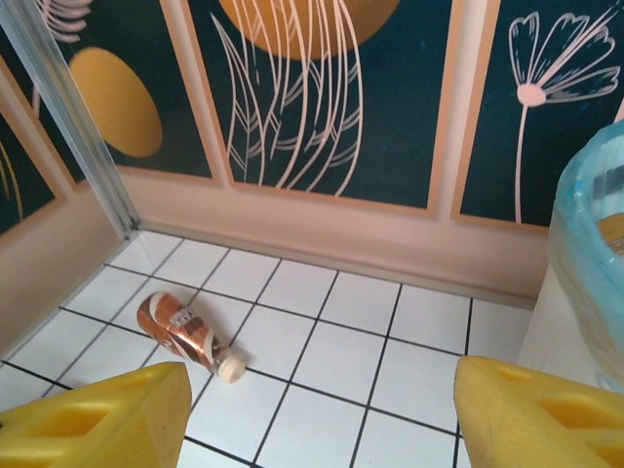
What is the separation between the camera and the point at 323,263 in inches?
24.76

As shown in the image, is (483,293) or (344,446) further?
(483,293)

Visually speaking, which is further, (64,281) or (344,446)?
(64,281)

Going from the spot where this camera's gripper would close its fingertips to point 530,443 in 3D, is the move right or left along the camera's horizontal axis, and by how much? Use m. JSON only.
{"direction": "right", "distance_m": 0.033}

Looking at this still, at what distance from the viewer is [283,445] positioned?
42.3 centimetres

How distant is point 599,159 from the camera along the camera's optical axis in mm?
255

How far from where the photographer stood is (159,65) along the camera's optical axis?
53.7 centimetres

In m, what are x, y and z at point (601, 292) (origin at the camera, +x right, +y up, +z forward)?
(0.158, -0.029, 0.207)

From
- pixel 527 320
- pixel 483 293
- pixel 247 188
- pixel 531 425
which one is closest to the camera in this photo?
pixel 531 425

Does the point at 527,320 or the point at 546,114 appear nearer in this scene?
the point at 546,114

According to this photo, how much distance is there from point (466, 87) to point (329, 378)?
1.222ft

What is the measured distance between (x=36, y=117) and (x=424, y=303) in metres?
0.661

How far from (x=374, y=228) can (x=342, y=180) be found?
9.1cm

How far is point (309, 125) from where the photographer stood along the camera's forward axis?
512mm

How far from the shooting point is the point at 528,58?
14.74 inches

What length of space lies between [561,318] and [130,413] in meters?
0.285

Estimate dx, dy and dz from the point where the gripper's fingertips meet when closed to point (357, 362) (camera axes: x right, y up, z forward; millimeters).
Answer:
(56, -124, 397)

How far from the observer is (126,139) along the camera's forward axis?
0.660m

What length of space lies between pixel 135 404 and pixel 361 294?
0.516 m

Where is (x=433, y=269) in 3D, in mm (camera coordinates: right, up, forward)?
(186, -48, 590)

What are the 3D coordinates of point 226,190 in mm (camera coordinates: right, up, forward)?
(-143, 80, 650)

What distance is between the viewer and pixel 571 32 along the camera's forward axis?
35.0 cm

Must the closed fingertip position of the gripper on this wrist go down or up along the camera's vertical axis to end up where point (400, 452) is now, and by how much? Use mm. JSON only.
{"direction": "down", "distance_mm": 193}

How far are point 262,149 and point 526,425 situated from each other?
1.772 ft

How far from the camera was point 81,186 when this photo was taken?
2.275 feet

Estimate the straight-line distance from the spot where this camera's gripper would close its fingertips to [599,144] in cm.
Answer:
27.6

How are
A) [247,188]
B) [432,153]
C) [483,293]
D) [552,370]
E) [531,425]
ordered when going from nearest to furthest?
[531,425], [552,370], [432,153], [483,293], [247,188]
